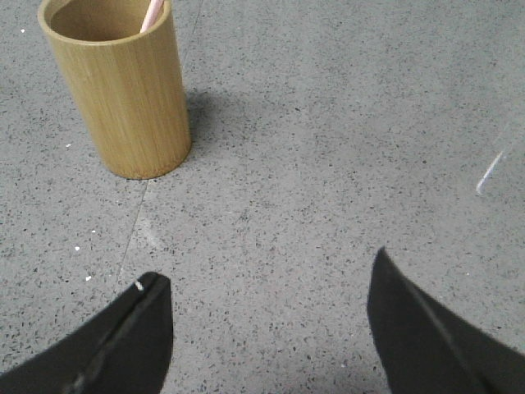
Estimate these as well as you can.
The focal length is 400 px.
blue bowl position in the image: Blue bowl not visible.
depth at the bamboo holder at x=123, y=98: 27.0 cm.
